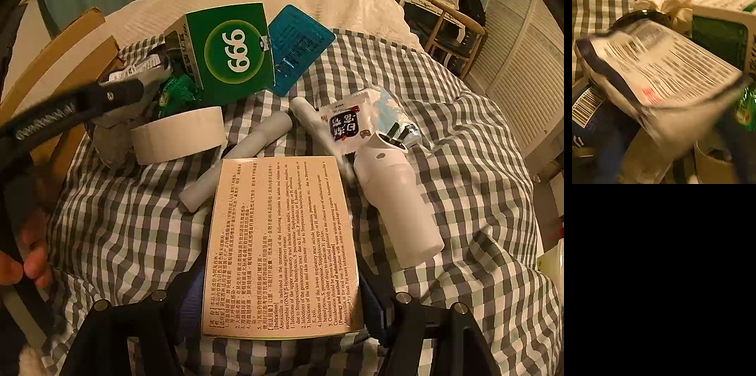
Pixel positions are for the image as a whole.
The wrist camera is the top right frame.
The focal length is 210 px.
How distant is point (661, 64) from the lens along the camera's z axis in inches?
4.51

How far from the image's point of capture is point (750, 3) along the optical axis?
141 mm

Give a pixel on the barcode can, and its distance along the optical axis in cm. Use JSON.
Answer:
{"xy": [582, 112], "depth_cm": 12.8}

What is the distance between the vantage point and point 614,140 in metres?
0.09

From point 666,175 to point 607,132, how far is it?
0.07 m

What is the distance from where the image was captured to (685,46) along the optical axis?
0.12 meters

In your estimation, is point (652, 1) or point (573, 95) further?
point (652, 1)

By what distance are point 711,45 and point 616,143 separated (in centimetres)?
10.5

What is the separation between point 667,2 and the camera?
22.2 centimetres

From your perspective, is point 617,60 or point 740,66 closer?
point 617,60

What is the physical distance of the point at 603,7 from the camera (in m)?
0.25

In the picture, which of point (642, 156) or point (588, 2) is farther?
point (588, 2)

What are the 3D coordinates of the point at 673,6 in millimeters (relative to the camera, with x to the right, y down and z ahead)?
(10, -99, 225)

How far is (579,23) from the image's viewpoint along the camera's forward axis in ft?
0.79

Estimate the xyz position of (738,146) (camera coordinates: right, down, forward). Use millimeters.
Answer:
(31, 24, 82)

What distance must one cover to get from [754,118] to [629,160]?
0.09 meters

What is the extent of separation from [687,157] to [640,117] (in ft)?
0.32

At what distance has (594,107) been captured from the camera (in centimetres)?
13.0
